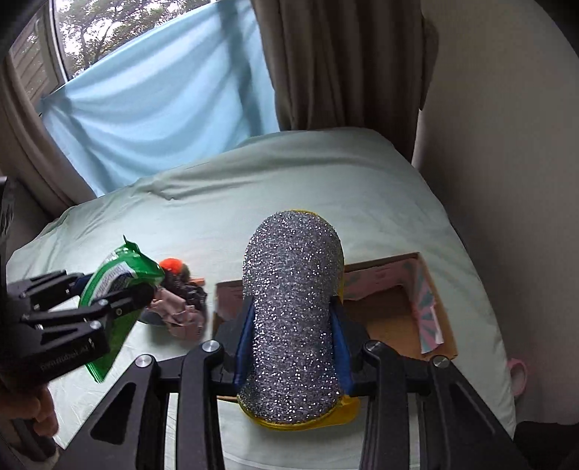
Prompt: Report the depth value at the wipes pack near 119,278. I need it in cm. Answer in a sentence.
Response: Looking through the camera, the wipes pack near 119,278 is about 12.8 cm away.

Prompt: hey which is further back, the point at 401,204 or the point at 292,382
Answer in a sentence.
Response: Looking at the point at 401,204 and the point at 292,382, the one further back is the point at 401,204.

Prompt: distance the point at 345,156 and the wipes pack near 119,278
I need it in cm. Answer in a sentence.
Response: The distance from the point at 345,156 to the wipes pack near 119,278 is 62.6 cm.

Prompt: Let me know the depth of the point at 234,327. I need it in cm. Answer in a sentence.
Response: The point at 234,327 lies at roughly 9.0 cm from the camera.

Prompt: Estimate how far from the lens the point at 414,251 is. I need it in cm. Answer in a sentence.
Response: The image puts the point at 414,251 at a depth of 40.8 cm.

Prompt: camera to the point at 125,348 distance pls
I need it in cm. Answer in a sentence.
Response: The depth of the point at 125,348 is 36.6 cm.

